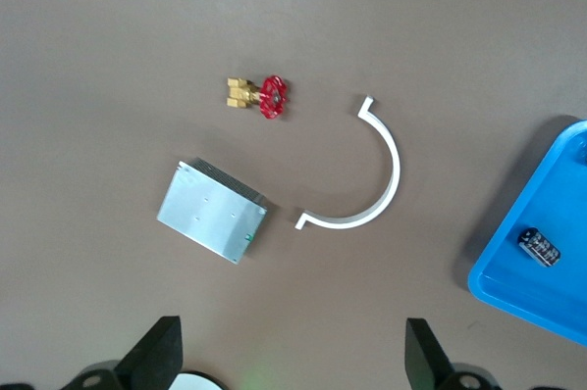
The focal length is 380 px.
the perforated metal box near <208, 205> forward offset from the jaw tips along the approach axis (cm): 34.9
the electrolytic capacitor near <533, 241> side relative to gripper (left/right): right
the white curved bracket lateral displacement from the fingertips (cm): 5.4 to the right
left-right and up-down from the gripper's centerline to the red-handled brass valve (cm): 7.8 to the left, then 15.8 up
